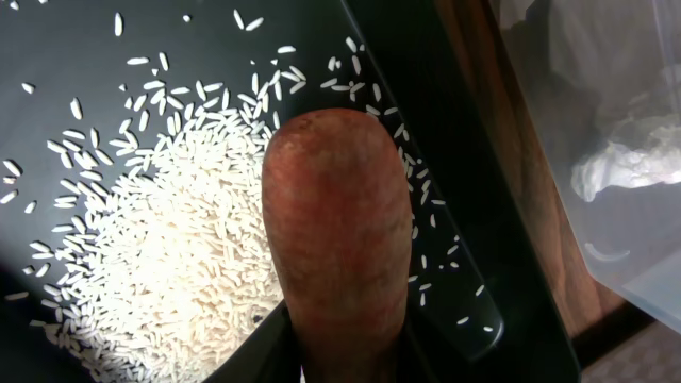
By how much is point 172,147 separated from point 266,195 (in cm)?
7.0

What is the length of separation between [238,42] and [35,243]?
4.04 inches

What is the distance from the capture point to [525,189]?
16.7 cm

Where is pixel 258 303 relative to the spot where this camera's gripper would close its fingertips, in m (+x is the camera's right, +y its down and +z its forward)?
(-0.036, 0.014, 0.053)

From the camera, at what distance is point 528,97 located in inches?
5.98

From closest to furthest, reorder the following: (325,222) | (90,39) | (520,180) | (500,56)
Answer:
(325,222)
(90,39)
(500,56)
(520,180)

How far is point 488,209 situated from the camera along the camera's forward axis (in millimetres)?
160

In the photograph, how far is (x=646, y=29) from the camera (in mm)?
109

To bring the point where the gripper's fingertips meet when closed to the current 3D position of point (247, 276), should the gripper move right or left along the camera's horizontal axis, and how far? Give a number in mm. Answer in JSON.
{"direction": "left", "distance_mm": 39}

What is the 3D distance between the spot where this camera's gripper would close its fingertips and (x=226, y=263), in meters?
0.065

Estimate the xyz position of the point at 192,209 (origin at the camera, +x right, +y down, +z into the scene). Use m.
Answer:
(-0.057, 0.006, 0.131)

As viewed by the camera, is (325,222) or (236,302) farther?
(236,302)

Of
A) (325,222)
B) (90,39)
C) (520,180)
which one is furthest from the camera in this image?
(520,180)

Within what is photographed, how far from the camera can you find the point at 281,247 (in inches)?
2.78

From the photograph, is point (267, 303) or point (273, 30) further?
point (267, 303)

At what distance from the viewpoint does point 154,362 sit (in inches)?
5.77

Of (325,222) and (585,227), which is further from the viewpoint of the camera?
(585,227)

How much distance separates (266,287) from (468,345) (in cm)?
11.7

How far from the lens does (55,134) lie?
115mm

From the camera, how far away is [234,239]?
0.453 ft

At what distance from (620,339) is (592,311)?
24 millimetres

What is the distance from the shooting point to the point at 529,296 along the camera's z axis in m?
0.159

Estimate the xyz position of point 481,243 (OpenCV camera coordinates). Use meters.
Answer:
(0.067, 0.025, 0.166)

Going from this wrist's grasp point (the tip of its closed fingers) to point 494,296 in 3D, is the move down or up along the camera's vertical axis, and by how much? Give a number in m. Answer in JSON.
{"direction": "down", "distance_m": 0.021}

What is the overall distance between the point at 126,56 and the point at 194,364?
0.126 metres

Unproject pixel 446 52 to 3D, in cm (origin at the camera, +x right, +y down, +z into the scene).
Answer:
(4.2, -5.6, 13.9)

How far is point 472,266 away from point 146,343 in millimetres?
152
